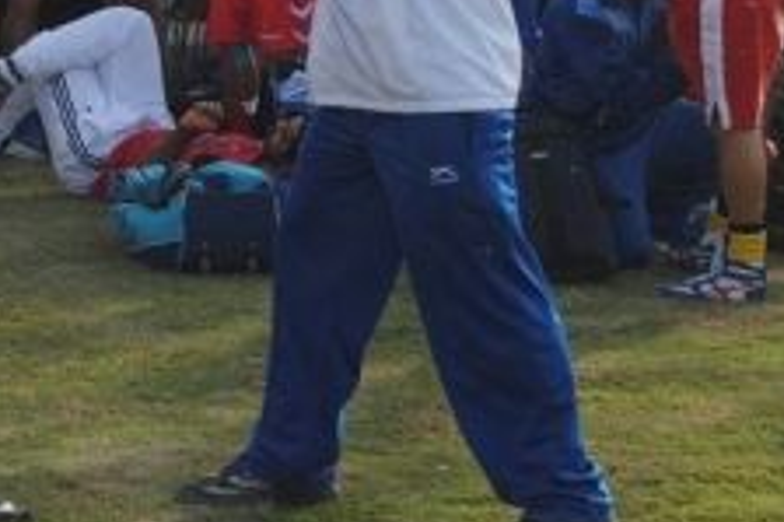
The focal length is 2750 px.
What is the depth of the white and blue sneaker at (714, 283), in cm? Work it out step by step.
Edge pixels: (659, 289), (767, 289)
Actual span across the view ≈ 30.5 cm
Span in pixels = 767 - 659 = 108 px
Distance from the camera = focal length · actual span / span in pixels = 2750 · 30.5 / 108 = 776.6 cm
